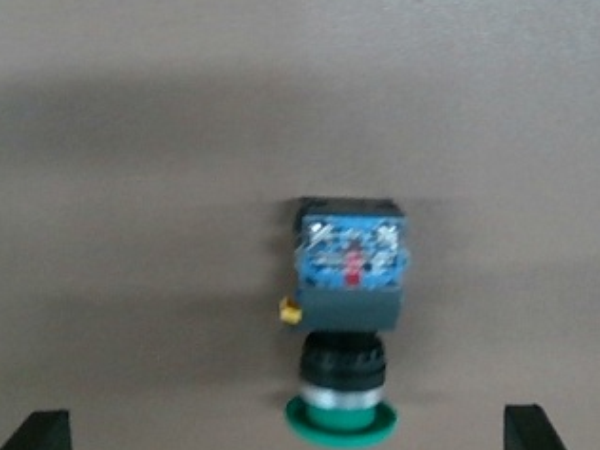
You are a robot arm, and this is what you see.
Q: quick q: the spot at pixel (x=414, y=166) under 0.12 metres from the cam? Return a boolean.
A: False
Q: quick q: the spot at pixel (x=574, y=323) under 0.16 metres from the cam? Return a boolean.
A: False
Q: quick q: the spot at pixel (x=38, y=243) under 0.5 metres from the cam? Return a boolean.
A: True
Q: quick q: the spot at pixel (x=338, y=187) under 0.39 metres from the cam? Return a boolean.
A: True
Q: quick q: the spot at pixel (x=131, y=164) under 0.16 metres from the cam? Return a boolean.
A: False
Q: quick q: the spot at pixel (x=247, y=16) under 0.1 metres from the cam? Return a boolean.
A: False
